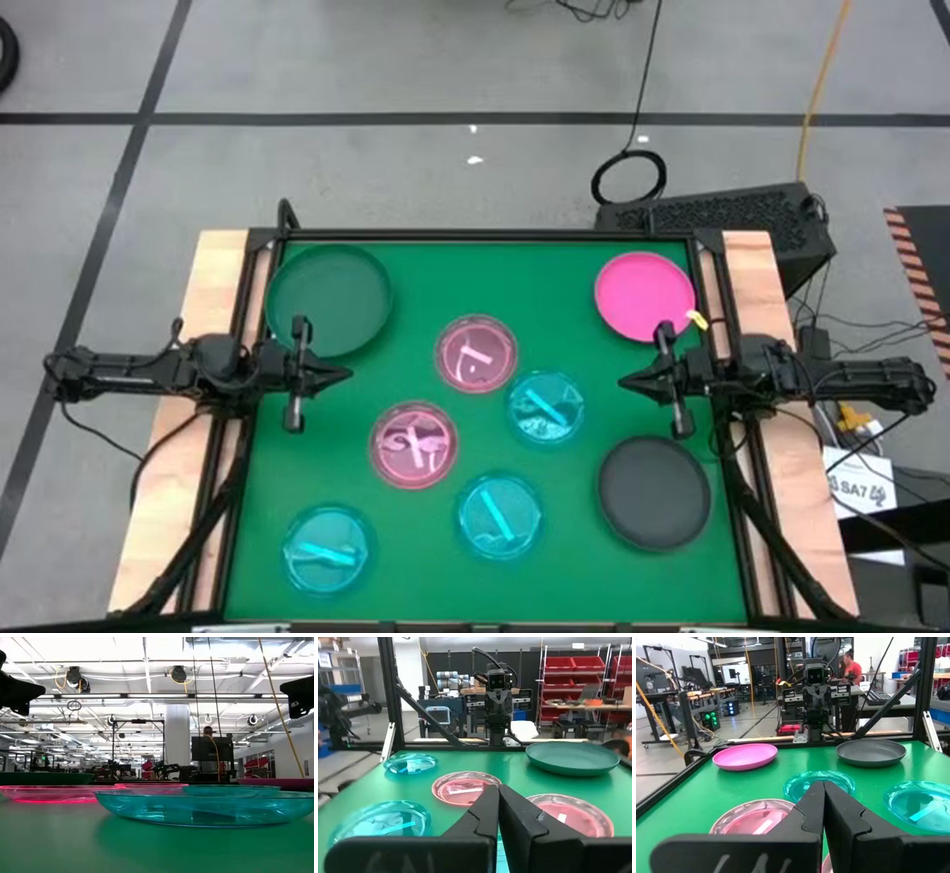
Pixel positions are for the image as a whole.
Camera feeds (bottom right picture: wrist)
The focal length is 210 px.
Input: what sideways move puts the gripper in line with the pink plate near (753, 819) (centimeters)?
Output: Left by 10.6 centimeters.
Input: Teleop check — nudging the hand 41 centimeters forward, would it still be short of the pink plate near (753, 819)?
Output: No.
